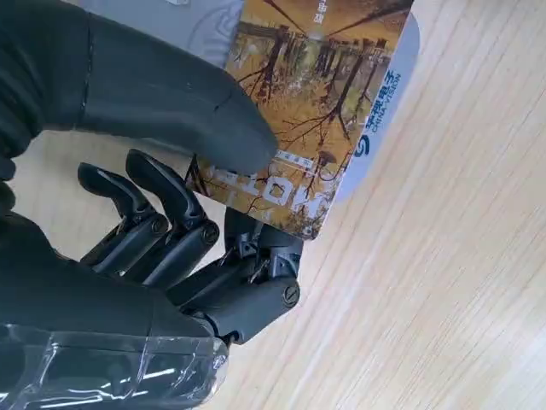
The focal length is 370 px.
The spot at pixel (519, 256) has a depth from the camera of 226 mm.
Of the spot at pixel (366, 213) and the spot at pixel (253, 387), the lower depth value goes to the spot at pixel (366, 213).
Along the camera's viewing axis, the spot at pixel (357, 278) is 206 mm out.
